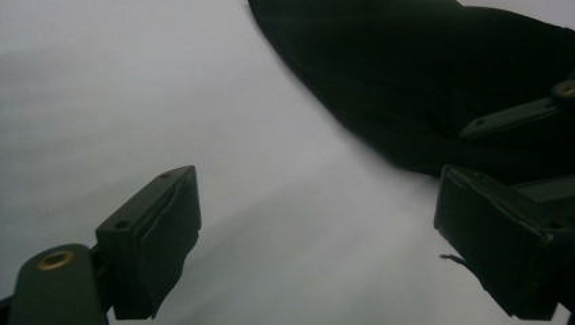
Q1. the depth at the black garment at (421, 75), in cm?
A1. Somewhere near 19.6 centimeters.

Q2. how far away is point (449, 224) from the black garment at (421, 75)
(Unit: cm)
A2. Just about 14.0 centimeters.

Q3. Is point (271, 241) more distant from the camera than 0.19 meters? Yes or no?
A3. no

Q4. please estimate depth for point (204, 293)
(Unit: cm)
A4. Close to 11.3 centimeters.

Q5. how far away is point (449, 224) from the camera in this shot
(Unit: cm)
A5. Estimated at 8.7 centimeters.

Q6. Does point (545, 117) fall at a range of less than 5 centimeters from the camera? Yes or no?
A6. no

